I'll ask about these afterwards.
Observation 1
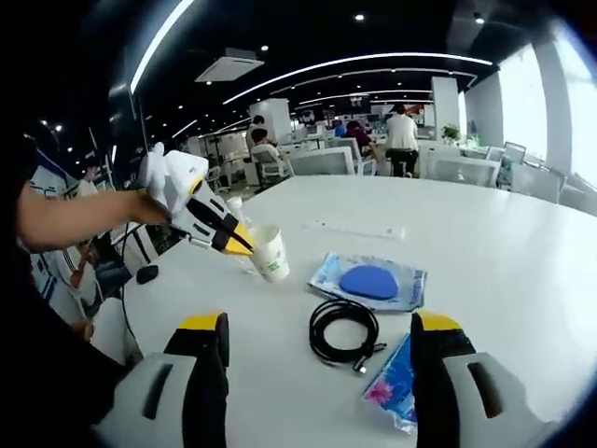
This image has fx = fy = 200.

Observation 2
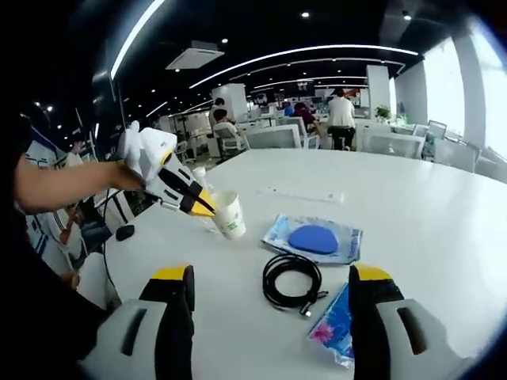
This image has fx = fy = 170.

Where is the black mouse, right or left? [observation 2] left
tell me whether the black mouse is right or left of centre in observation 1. left
